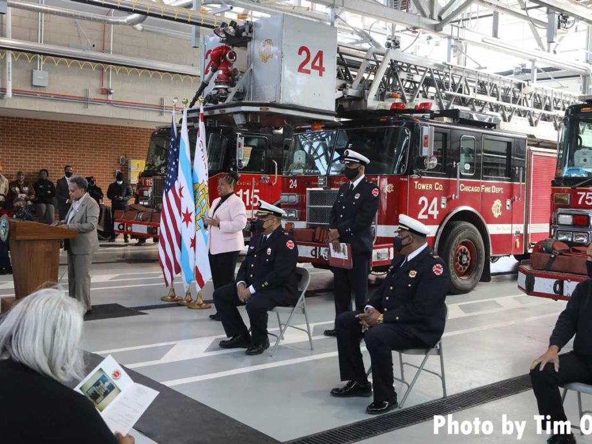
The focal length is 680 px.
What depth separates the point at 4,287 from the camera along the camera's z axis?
9576 millimetres

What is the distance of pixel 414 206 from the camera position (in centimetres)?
878

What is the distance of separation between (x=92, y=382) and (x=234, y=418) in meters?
2.33

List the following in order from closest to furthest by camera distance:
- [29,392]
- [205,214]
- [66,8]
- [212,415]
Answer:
[29,392], [212,415], [205,214], [66,8]

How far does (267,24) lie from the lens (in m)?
8.21

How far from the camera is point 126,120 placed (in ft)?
58.2

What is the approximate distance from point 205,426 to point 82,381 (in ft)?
7.02

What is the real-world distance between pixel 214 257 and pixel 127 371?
93.8 inches

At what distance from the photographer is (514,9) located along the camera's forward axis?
41.9 feet

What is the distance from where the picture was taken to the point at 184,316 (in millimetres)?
7792

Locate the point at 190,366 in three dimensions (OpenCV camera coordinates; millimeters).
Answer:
(-881, 1207, 5708)

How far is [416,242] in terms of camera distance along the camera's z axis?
187 inches

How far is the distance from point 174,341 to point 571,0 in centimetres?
877

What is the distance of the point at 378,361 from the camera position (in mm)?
4583

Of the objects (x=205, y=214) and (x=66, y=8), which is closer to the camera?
(x=205, y=214)

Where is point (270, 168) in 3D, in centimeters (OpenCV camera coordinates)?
(-48, -102, 1289)

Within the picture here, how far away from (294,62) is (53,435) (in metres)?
6.72

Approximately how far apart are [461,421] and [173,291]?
506 cm

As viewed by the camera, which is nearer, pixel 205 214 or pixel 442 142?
pixel 205 214

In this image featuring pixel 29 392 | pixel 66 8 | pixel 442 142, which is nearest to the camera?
pixel 29 392

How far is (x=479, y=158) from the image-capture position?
9.83 m

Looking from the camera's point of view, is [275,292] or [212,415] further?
[275,292]

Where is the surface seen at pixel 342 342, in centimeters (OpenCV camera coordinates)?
(34, 89, 501)
